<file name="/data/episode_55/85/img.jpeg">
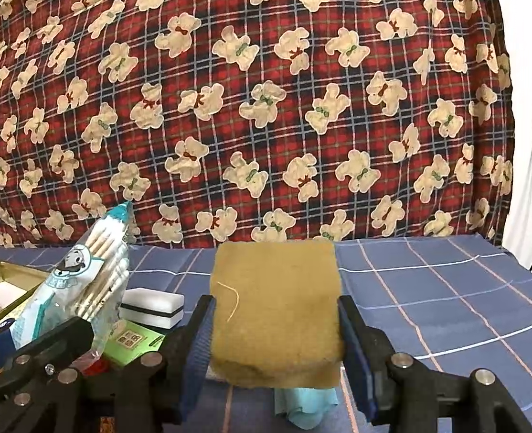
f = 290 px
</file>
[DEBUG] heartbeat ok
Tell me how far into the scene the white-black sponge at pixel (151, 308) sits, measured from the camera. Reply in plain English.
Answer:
25.6 cm, roughly.
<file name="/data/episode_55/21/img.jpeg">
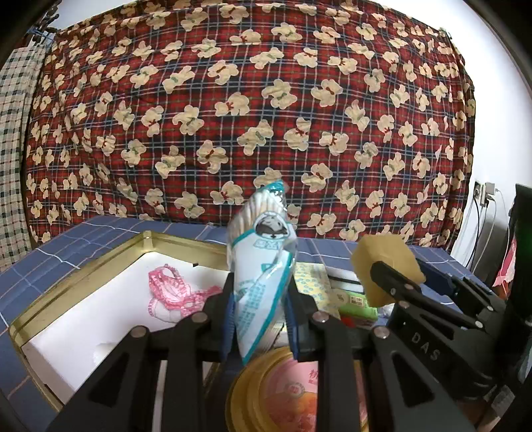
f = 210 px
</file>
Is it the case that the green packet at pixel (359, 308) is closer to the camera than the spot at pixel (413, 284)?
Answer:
No.
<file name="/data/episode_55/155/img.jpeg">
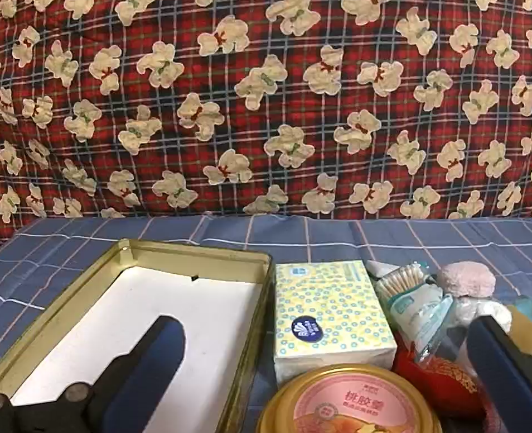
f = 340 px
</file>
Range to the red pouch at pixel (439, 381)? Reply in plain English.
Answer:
Estimated at 19.1 cm.
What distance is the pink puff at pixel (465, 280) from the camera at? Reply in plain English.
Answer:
That's 32.1 cm.
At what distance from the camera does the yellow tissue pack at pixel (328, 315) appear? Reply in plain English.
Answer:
26.3 cm or so.
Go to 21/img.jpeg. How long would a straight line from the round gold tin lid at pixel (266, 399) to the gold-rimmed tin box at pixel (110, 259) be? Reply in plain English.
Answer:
That's roughly 26.0 cm.
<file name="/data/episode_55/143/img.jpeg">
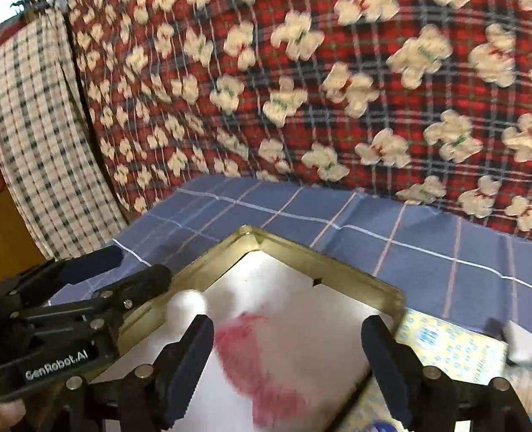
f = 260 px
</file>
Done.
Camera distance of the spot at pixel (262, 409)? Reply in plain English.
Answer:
16.3 cm.
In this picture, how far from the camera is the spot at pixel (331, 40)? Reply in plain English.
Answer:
It's 26.6 cm away.
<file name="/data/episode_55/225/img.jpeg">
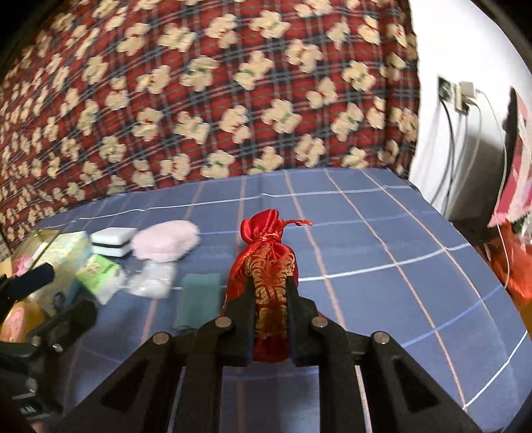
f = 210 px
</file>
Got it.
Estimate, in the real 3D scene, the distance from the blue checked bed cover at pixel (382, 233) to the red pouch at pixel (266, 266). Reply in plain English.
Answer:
That's roughly 20.2 cm.
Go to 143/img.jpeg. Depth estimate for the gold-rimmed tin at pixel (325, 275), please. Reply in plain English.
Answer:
24.8 cm or so.
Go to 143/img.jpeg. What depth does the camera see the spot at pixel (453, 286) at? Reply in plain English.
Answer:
That's 22.4 cm.
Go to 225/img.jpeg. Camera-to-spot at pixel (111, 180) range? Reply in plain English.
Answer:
It's about 38.5 cm away.
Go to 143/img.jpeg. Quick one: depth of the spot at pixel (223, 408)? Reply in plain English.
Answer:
16.8 cm.
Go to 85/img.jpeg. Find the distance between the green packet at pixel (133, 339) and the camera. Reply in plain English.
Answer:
I'd estimate 22.0 cm.
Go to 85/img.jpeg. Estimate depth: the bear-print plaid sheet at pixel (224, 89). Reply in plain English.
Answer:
42.4 cm or so.
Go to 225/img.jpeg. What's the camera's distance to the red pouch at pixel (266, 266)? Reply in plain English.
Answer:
The camera is 11.8 cm from the red pouch at pixel (266, 266).
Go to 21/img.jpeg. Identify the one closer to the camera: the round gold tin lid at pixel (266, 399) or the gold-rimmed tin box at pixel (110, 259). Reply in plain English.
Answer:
The round gold tin lid.
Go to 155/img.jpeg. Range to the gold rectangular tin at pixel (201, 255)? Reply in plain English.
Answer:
Its depth is about 38.5 cm.
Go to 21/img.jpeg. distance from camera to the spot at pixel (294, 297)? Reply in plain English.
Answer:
Looks like 9.1 cm.
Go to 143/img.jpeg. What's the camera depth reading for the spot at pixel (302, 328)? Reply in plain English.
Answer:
Approximately 22.2 cm.
